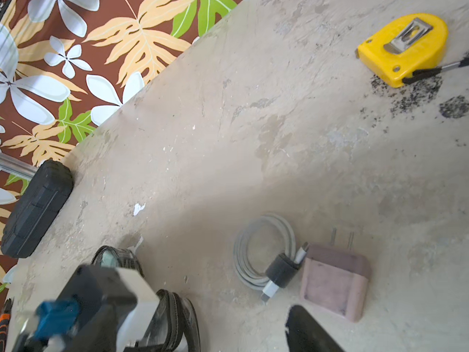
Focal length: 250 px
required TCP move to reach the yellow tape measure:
7.1 in to the right, 3.4 in up and 7.1 in forward
